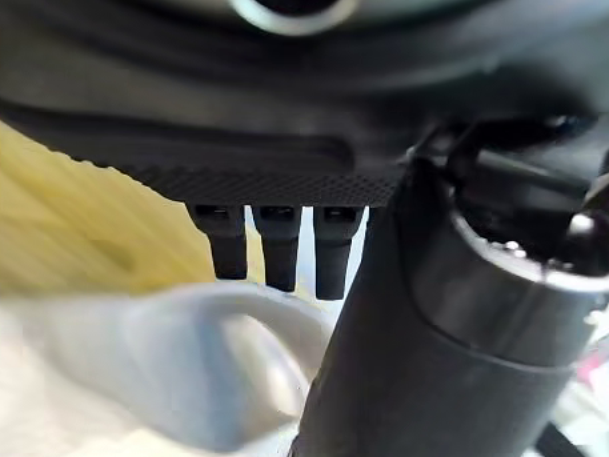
### Tell me the distance from the camera to the surface at <372, 284>.
(A) 14.0 centimetres
(B) 6.7 centimetres
B

### Is it more than 9 centimetres from the camera to the surface at <551, 373>?
(A) Yes
(B) No
B

### Could you check if the surface at <349, 385> is closer to the camera than 20 centimetres?
(A) No
(B) Yes
B

### how far is it the surface at <311, 85> to the surface at <372, 284>
(A) 3.2 centimetres
(B) 1.6 centimetres
A

### The surface at <404, 367> and the surface at <488, 420>: distance?
1.7 centimetres.

